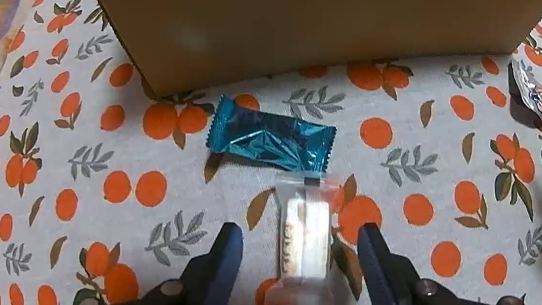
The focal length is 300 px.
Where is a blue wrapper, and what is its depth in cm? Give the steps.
Position in the image: (294, 144)
Endpoints: (212, 122), (329, 155)
Apparent span = sqrt((329 - 212)^2 + (155 - 122)^2) = 122 px
Physical span ≈ 6.5 cm
Depth = focal length * physical span / apparent span = 300 * 6.5 / 122 = 16.0 cm
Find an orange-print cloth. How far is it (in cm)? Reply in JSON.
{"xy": [98, 177], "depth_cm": 15.3}
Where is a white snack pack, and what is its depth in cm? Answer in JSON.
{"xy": [304, 194], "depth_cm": 14.8}
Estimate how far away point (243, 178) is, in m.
0.160
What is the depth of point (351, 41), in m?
0.171
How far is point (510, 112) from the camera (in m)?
0.194
